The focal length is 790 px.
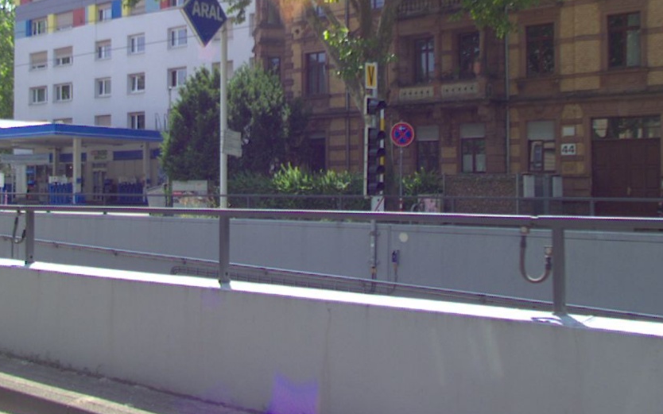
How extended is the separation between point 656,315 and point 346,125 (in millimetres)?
26014

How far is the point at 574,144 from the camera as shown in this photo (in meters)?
31.4

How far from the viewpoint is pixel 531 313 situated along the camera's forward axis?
12.0 metres

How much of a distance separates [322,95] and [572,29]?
1097 cm

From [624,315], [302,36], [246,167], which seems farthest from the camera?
[302,36]

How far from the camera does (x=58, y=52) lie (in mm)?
60995

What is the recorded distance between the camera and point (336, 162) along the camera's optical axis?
3668cm

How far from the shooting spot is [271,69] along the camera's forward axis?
34.4 metres

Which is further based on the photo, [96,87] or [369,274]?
[96,87]

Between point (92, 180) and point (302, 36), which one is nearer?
point (302, 36)

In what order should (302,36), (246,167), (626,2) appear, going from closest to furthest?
(626,2)
(246,167)
(302,36)

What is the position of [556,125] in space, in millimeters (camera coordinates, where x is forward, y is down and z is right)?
(31796, -3044, 8362)

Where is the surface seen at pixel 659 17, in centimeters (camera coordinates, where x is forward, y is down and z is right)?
(2978, -653, 1128)

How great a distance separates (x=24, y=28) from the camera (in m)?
63.0

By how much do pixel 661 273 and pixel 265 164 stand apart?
2253cm

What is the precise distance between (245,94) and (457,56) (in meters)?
8.83

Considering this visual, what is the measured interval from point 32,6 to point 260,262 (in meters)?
55.8

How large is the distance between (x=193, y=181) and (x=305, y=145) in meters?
5.05

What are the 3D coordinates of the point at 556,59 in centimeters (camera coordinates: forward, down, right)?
(3736, -650, 987)

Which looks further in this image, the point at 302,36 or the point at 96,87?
the point at 96,87

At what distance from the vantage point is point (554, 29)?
34523 mm

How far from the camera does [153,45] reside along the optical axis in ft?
180

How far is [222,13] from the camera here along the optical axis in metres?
25.4
